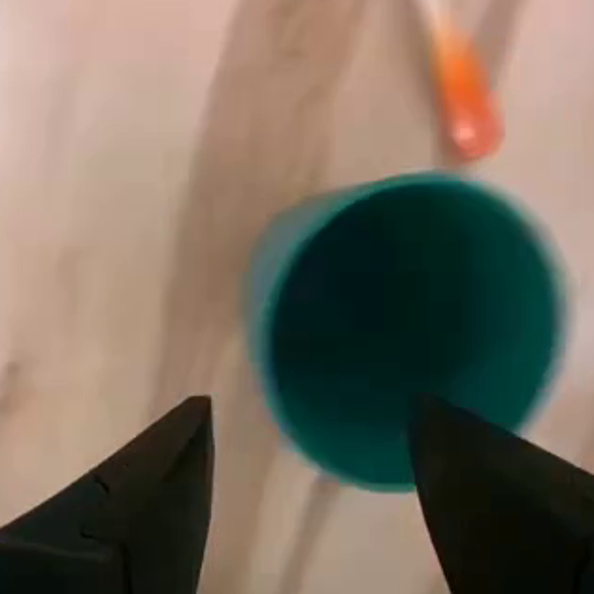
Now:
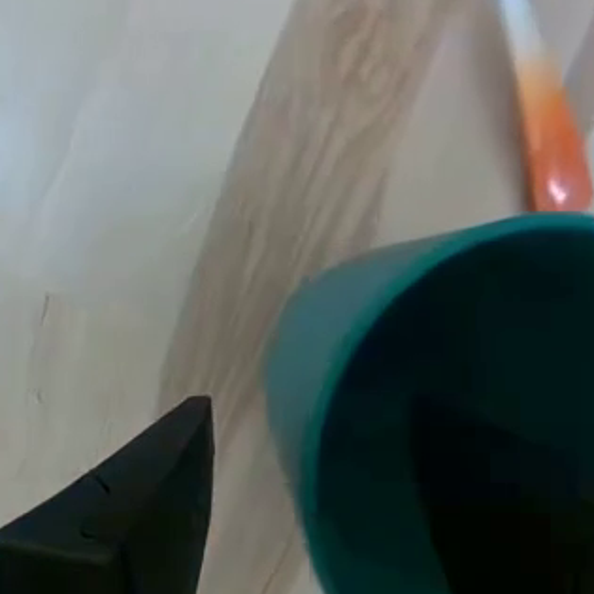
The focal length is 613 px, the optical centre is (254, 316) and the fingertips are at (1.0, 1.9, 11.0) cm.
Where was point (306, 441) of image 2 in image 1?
[264, 351]
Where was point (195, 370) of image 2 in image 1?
[188, 296]
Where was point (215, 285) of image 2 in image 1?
[196, 230]
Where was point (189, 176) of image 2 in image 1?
[167, 145]
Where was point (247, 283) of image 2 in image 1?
[223, 224]
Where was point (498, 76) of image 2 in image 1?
[415, 43]
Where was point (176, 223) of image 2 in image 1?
[158, 187]
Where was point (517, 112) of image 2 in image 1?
[432, 72]
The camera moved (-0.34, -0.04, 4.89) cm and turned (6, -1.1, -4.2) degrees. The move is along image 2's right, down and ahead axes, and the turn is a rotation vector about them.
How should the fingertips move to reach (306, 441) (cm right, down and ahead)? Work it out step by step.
In image 1: (264, 351)
Lens distortion: small
Corrected for the turn = (264, 351) rotated by (-6, 1.1, 4.2) degrees = (271, 417)
Shift in x = 271 - 306 = -35 px
Pixels from centre = 271 - 254 = 17 px
Depth = (focal length × move right - pixels from centre × move ahead) / shift = (613 × (-0.34) - 17 × 4.89) / (-35) = (-208.42 - 83.13) / (-35) = -291.55 / (-35) = 8.3 cm
Right of the camera = (x - centre x) × depth / focal length = (306 - 254) × 8.3 / 613 = 0.7 cm
Down from the camera = (y - centre y) × depth / focal length = (441 - 316) × 8.3 / 613 = 1.7 cm
From the fingertips = (right, down, depth) - fingertips = (0.7, 1.7, 8.3) - (1.0, 1.9, 11.0) = (-0.3, -0.2, -2.7) cm
Between the fingers? maybe
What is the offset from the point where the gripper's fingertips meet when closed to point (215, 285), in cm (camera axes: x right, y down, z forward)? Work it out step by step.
In image 1: (196, 230)
Lens distortion: small
Corrected for the turn = (196, 230) rotated by (-6, 1.1, 4.2) degrees = (212, 291)
Shift in y = 291 - 285 = 6 px, too small to triangulate
Depth by eye ≈ 18.1 cm
Right of the camera = (x - centre x) × depth / focal length = (215 - 254) × 18.1 / 613 = -1.2 cm
Down from the camera = (y - centre y) × depth / focal length = (285 - 316) × 18.1 / 613 = -0.9 cm
From the fingertips = (right, down, depth) - fingertips = (-1.2, -0.9, 18.1) - (1.0, 1.9, 11.0) = (-2.2, -2.8, 7.1) cm
Between the fingers? no
